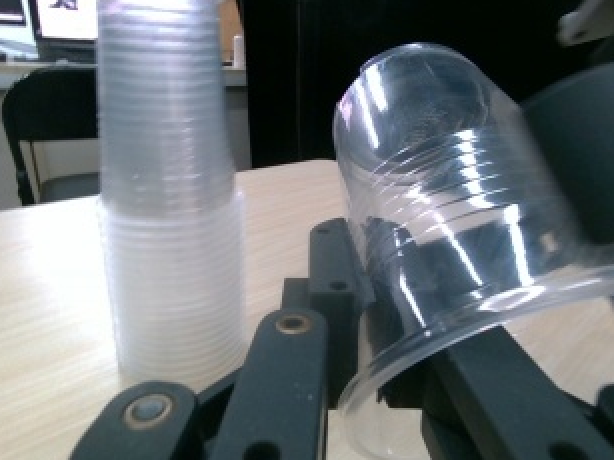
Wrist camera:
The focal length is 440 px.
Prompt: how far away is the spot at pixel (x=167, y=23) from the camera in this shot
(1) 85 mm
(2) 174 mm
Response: 2

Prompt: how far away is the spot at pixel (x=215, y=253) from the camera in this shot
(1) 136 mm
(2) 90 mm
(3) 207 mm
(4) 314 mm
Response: 3

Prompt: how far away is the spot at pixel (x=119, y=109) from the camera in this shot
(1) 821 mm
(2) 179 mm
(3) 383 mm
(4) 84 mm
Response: 2

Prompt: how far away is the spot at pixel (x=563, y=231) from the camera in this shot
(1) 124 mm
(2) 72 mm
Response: 2

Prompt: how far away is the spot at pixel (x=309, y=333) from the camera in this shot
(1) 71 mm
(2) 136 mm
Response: 1

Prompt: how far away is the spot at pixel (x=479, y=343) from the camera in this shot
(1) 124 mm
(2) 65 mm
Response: 2

